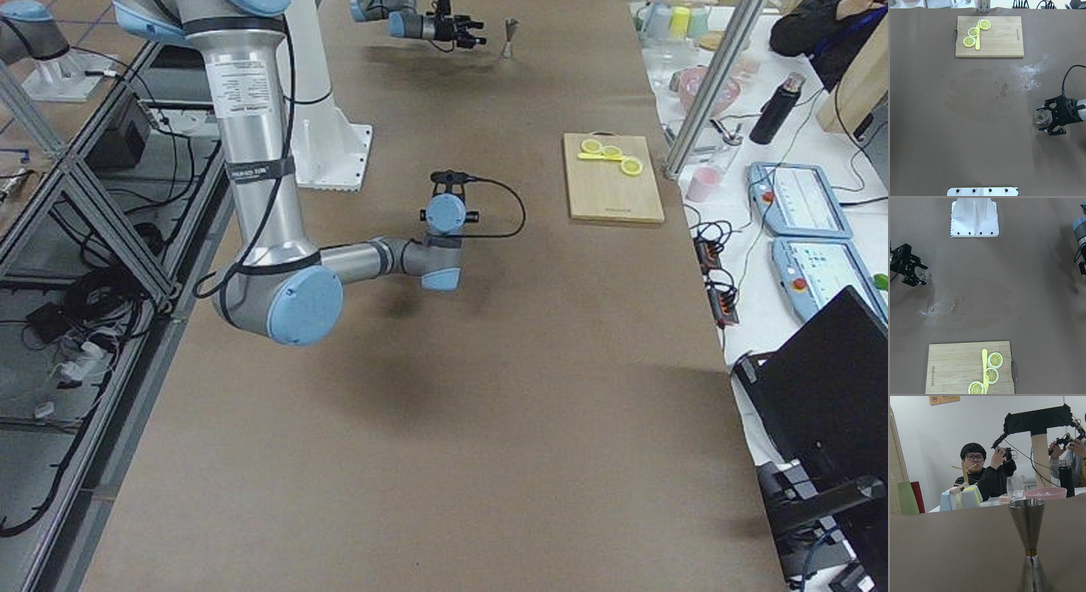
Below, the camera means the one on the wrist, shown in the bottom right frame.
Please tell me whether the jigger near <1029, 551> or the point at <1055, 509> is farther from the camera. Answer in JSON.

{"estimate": "point at <1055, 509>"}

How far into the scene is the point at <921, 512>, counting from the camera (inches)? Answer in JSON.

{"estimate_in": 35.7}

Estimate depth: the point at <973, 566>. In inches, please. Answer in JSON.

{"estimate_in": 12.8}

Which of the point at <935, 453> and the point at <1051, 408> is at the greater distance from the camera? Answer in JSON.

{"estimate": "point at <935, 453>"}

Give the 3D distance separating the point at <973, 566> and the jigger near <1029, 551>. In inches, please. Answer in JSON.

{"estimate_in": 5.0}

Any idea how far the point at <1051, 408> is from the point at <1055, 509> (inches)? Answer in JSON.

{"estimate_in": 34.1}

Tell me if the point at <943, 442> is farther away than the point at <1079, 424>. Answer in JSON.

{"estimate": true}

